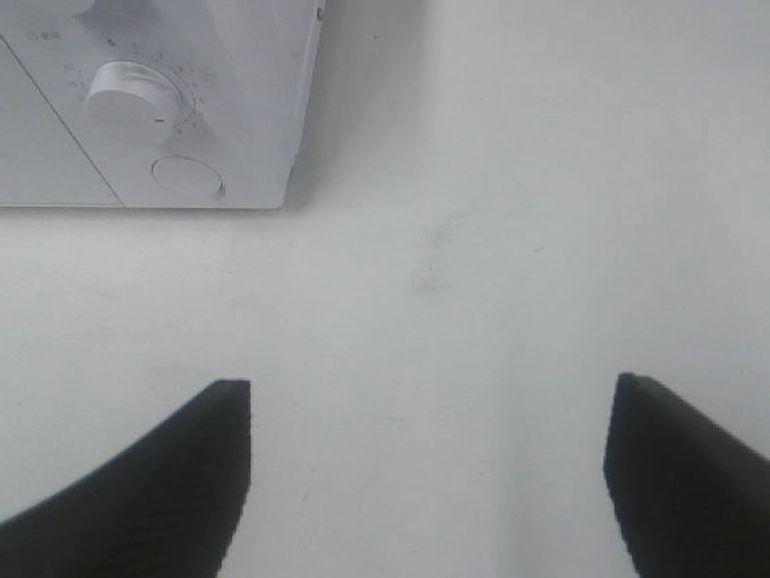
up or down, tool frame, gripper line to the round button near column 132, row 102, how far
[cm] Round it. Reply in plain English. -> In the wrist view, the vertical jog that puts the tool tip in line with the round button near column 132, row 102 is 3 cm up.
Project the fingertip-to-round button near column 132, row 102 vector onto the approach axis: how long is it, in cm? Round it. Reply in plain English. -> In the pointing direction, the distance still to close between the jaws and the round button near column 132, row 102 is 19 cm.
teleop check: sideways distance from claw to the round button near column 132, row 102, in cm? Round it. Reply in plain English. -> With respect to the gripper tips, the lateral displacement of the round button near column 132, row 102 is 12 cm to the left.
